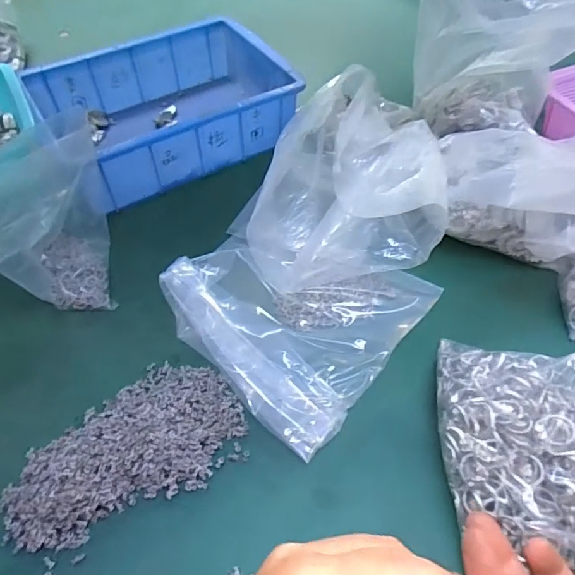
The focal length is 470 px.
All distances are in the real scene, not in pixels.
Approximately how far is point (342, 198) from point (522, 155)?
16.0cm

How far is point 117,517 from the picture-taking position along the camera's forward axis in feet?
1.140

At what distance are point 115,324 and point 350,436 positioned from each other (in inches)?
10.13

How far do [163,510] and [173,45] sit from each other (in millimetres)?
569

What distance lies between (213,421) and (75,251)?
9.34 inches

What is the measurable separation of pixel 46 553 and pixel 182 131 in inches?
15.96

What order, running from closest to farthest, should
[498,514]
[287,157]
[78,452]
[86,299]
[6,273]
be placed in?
1. [498,514]
2. [78,452]
3. [6,273]
4. [86,299]
5. [287,157]

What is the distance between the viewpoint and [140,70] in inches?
24.48

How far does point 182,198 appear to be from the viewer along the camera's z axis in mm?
573

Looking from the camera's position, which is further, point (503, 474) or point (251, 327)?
point (251, 327)

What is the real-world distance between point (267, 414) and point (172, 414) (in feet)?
0.252

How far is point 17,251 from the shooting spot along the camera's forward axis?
41.5 cm

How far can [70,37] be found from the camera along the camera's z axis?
2.545 feet

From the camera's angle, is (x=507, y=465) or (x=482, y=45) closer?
(x=507, y=465)

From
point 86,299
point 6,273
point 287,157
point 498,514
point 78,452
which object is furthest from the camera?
point 287,157

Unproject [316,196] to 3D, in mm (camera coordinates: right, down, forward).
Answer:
(31, -97, 501)

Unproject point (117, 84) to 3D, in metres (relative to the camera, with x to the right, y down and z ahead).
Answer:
(-0.224, -0.267, 0.614)

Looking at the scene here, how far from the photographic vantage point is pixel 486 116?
510 millimetres

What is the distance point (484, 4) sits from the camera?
0.445 m

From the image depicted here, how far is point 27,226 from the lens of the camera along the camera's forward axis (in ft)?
1.384

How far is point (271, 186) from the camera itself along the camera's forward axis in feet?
1.615

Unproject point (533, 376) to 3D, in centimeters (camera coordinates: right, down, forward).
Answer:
(19.1, 6.9, 36.3)

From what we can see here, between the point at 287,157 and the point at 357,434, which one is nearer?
the point at 357,434
